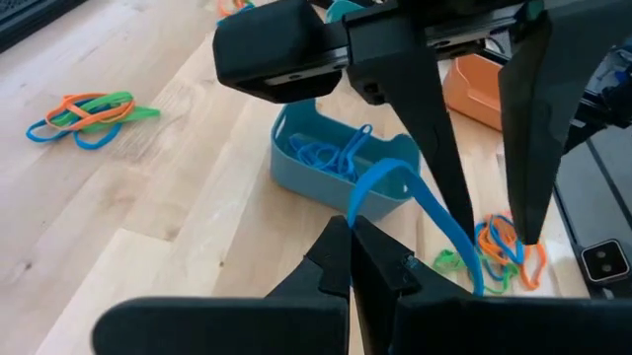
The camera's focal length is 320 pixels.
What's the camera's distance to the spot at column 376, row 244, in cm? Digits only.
8.3
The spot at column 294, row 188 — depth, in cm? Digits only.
33.3
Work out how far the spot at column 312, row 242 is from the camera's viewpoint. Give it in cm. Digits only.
31.6
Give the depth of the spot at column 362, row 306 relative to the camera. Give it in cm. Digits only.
8.5
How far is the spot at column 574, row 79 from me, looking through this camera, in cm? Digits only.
9.7
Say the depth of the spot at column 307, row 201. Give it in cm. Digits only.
34.2
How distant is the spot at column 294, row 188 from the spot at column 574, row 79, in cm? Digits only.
26.0
